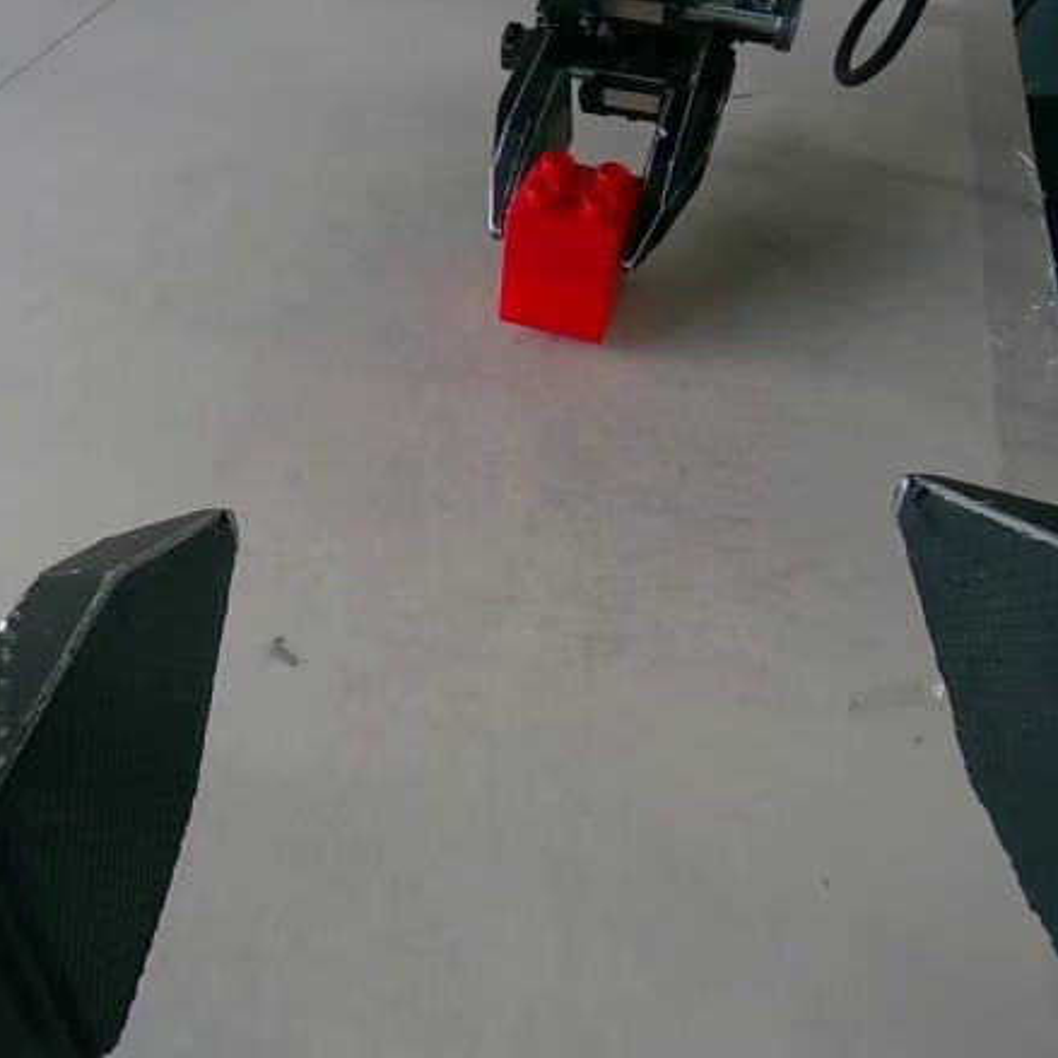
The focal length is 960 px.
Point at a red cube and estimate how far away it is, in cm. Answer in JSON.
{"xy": [569, 213], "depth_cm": 25.2}
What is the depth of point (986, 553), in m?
0.084
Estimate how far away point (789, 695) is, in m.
0.197
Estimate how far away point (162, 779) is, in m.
0.081
